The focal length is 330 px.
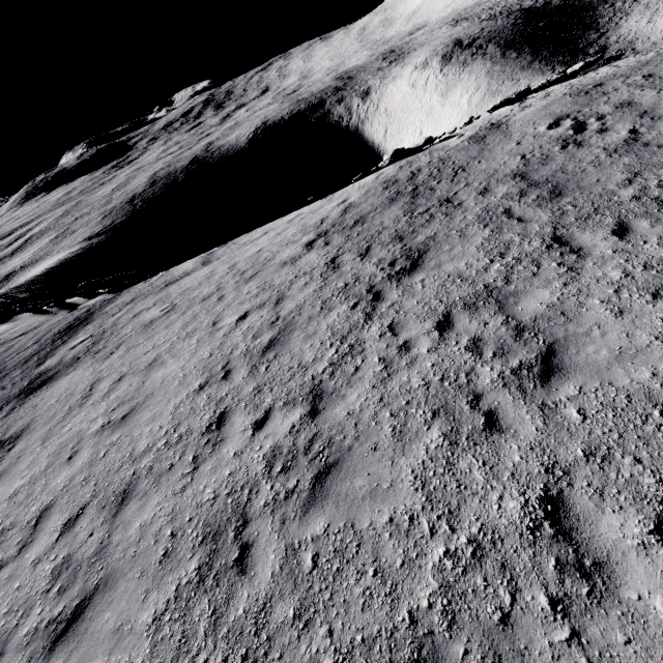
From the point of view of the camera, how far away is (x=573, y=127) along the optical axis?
11.1 meters

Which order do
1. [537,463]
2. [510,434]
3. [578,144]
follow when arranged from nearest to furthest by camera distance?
[537,463], [510,434], [578,144]

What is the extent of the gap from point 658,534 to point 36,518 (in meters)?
10.2

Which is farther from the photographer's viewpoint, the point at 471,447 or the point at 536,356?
the point at 536,356

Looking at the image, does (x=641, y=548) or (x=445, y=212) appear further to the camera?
(x=445, y=212)

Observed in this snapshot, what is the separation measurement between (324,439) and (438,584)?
2.56 meters

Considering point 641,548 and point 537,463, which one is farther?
point 537,463

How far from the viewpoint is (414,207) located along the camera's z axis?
36.0ft

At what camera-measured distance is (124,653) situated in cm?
441

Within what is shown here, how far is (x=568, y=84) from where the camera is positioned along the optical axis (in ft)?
51.9

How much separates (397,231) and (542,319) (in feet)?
17.9

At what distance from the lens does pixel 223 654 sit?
13.2 feet

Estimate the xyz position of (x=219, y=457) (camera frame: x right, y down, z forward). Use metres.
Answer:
(-2.12, 2.37, 6.25)

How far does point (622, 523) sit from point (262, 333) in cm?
747

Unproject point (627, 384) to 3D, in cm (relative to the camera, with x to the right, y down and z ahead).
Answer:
(409, 74, 459)

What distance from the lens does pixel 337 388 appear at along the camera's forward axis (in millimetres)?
6434

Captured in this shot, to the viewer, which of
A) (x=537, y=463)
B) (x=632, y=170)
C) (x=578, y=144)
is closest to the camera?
(x=537, y=463)

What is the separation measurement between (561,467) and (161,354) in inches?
390

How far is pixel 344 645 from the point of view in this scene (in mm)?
3676

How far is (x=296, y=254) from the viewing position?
459 inches

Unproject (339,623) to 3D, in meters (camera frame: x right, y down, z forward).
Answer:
(0.09, 3.37, 3.84)

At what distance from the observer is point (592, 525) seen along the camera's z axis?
3660 millimetres

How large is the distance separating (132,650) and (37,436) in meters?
7.24
